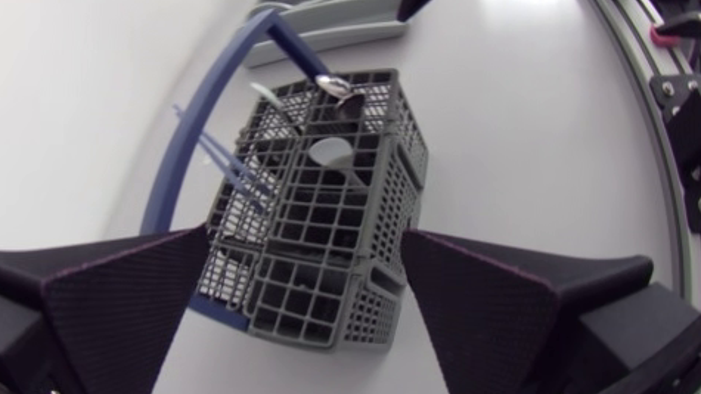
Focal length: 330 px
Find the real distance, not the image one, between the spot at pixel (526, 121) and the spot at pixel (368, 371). roughly 11.4 inches
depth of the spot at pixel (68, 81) roughly 18.7 inches
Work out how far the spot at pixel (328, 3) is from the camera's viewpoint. roughly 19.2 inches
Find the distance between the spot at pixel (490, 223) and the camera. roughly 11.5 inches
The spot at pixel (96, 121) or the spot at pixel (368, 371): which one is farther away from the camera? the spot at pixel (96, 121)
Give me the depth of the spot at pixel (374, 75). roughly 10.3 inches
